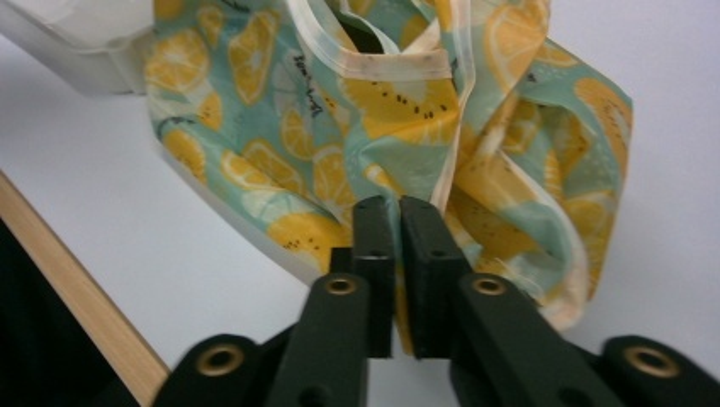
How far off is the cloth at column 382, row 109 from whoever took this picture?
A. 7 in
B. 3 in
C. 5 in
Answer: C.
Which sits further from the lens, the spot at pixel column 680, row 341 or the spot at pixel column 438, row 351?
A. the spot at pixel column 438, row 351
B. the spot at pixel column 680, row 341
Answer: B.
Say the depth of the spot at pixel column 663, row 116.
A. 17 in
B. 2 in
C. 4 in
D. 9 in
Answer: D.
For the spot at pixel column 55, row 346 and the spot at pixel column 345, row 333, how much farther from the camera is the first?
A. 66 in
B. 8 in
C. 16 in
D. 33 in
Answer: B.
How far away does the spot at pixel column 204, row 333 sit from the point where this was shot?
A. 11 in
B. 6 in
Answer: B.
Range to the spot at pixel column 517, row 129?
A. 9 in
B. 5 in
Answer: B.
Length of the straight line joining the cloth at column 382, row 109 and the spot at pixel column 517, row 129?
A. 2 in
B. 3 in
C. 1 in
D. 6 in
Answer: A.
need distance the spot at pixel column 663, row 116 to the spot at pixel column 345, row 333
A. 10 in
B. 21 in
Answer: A.
